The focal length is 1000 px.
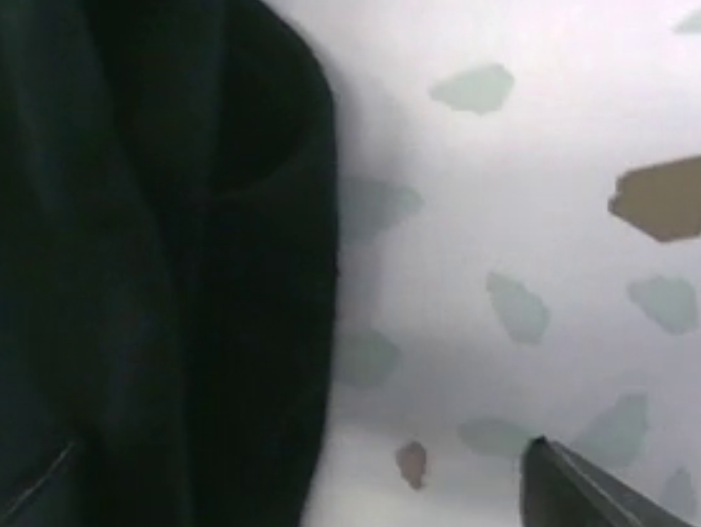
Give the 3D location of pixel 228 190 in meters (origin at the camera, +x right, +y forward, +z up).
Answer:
(-0.017, 0.140, 0.010)

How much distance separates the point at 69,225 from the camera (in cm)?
13.5

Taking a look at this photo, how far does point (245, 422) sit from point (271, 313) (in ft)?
0.060

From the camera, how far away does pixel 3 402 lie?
0.494 ft

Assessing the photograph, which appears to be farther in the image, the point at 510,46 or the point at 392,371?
the point at 392,371

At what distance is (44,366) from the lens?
5.72 inches

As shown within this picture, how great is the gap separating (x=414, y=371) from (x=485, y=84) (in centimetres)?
4.4

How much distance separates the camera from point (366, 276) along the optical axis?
0.148m

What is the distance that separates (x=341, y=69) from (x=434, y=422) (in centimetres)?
5.5

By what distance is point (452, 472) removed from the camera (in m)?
0.155

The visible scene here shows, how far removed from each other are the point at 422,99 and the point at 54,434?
0.074m

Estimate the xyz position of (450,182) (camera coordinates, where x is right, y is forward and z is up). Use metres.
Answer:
(0.014, 0.140, 0.011)

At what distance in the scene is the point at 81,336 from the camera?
0.460 ft

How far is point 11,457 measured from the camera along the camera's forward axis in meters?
0.153

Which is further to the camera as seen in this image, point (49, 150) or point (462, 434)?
point (462, 434)

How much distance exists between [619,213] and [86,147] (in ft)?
0.233

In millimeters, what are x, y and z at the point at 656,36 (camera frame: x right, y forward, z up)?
(38, 126, 28)

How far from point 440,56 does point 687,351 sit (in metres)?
0.053

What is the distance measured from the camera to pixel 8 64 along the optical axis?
131mm

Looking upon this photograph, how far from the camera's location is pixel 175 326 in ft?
0.453
